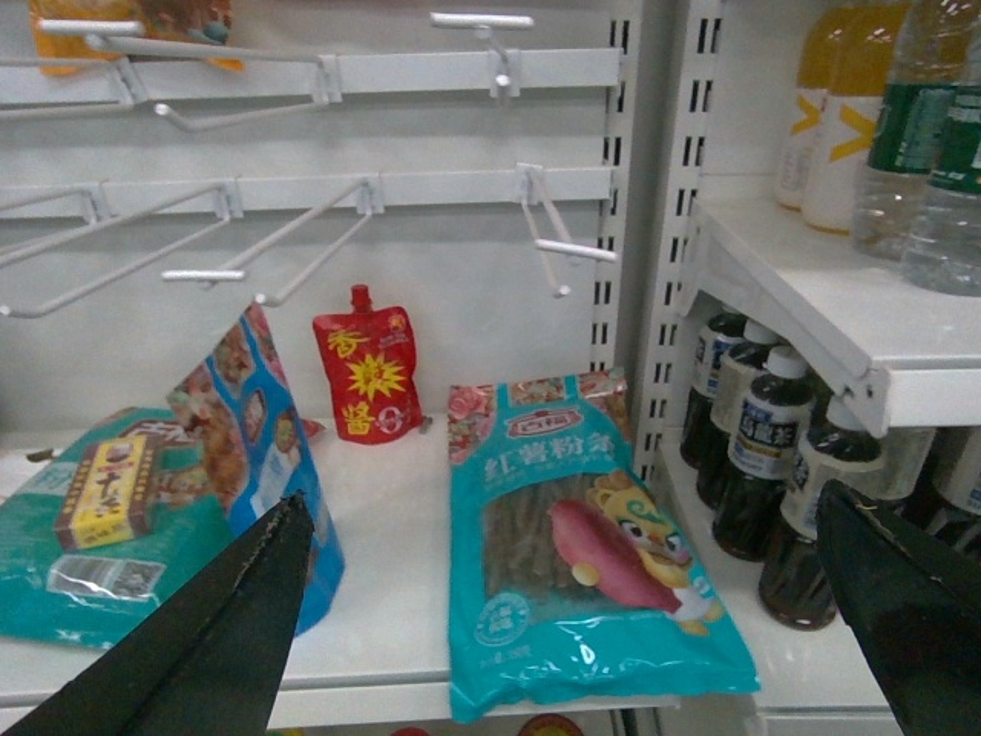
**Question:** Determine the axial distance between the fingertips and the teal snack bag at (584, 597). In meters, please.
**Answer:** 0.221

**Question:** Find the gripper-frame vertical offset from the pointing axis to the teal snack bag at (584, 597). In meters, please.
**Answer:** down by 0.280

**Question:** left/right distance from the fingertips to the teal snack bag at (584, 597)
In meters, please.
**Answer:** right by 0.050

